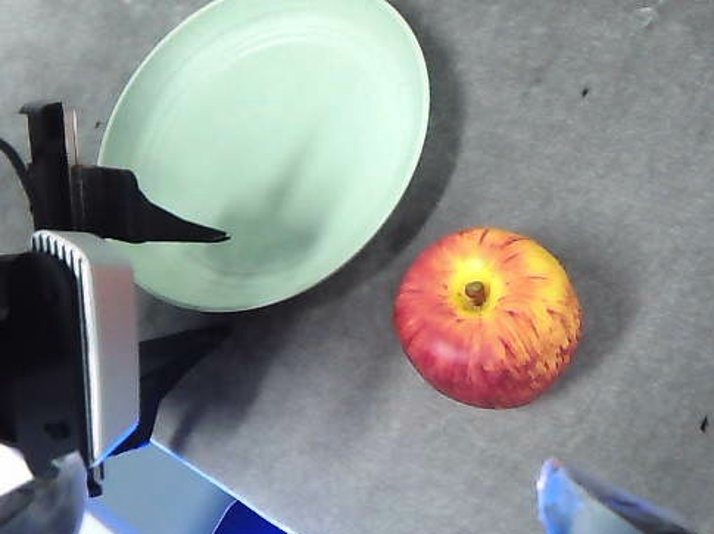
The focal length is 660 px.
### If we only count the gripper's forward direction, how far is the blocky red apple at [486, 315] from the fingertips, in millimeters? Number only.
122

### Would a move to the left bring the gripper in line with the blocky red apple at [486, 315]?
No.

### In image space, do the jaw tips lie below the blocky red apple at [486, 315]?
Yes.

